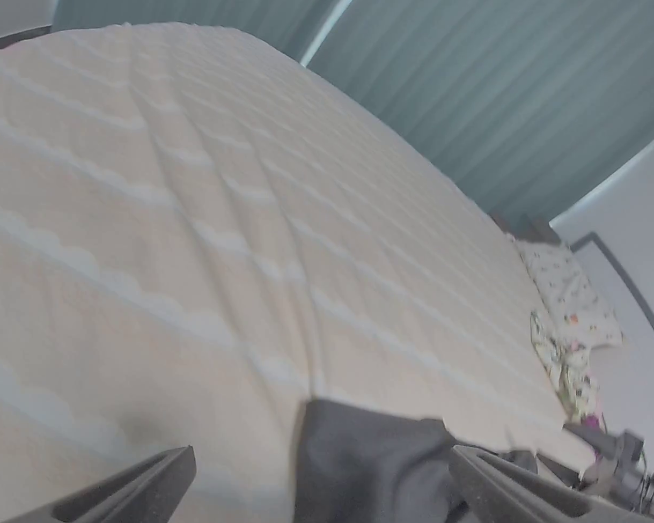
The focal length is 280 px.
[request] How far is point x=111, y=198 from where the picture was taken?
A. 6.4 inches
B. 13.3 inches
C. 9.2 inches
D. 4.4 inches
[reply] A
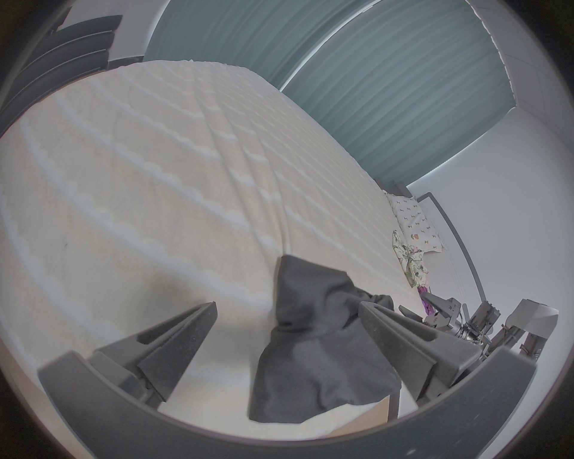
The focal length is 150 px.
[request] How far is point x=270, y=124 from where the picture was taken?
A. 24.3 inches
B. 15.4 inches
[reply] B
